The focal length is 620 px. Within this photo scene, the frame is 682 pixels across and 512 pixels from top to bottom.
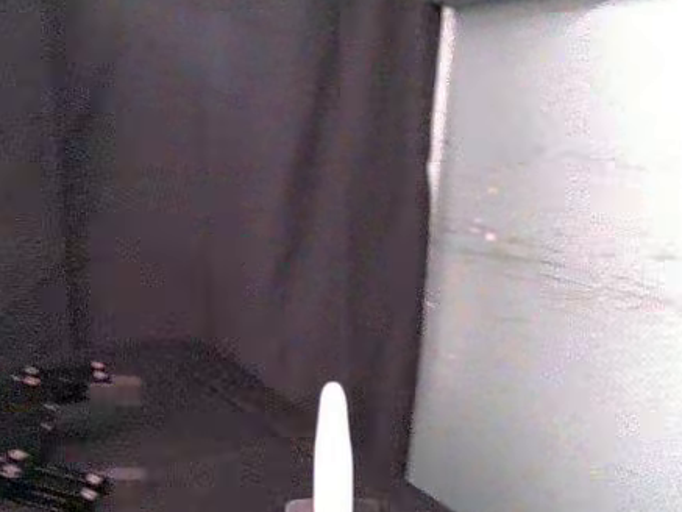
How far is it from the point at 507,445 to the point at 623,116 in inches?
16.56

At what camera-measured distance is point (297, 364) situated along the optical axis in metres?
0.893

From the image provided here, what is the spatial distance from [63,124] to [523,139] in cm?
55.5

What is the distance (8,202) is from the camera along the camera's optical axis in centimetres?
70.3

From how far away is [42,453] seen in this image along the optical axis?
0.323m

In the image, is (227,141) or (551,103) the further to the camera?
(227,141)

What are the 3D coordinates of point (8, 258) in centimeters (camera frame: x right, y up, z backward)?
(-40.5, -0.2, -71.7)

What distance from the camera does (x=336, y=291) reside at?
883 mm

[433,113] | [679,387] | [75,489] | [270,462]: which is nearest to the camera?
[75,489]

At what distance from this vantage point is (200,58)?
2.531ft

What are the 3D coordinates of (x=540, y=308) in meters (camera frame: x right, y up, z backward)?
(0.240, -0.064, -0.761)

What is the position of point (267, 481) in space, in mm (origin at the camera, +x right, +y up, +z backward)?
(-63, -192, -511)

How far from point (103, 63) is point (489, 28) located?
47.8 centimetres

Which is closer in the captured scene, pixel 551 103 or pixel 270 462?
pixel 270 462

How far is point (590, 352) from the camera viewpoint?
0.713 meters

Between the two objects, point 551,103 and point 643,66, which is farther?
point 551,103

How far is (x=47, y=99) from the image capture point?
70.0cm

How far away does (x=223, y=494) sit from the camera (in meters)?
0.486

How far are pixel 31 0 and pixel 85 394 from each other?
0.505 m

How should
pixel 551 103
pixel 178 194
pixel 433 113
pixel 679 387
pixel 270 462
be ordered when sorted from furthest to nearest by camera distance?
pixel 433 113 > pixel 178 194 > pixel 551 103 > pixel 679 387 > pixel 270 462

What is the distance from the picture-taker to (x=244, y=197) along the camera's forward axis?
830 millimetres

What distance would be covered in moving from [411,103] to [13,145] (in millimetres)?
502

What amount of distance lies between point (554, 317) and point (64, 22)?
667 millimetres
